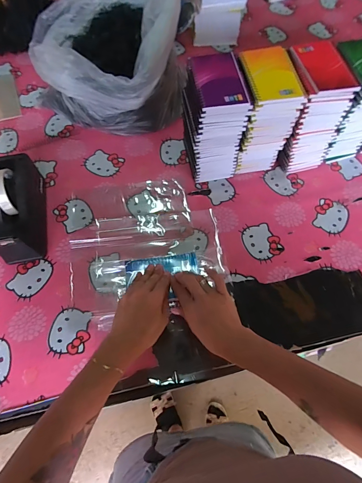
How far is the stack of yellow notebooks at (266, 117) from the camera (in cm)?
60.5
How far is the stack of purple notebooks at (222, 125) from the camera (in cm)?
59.5
